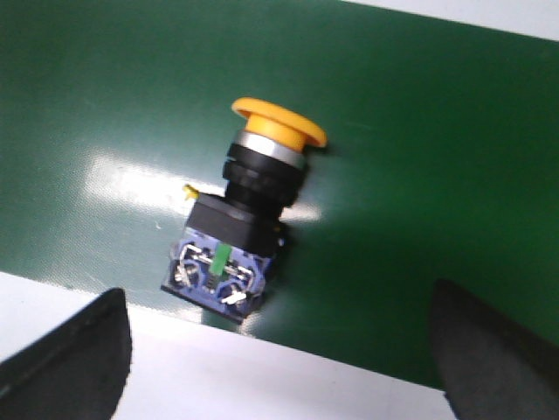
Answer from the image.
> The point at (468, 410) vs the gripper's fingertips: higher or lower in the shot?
The point at (468, 410) is lower in the shot.
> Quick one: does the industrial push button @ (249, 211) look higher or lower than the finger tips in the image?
The industrial push button @ (249, 211) is higher in the image.
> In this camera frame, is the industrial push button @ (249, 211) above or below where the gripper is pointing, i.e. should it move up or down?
Camera frame says up.
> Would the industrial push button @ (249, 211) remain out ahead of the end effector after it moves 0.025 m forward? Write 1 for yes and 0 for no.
1
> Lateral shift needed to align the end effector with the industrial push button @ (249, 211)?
0.013 m left or so.
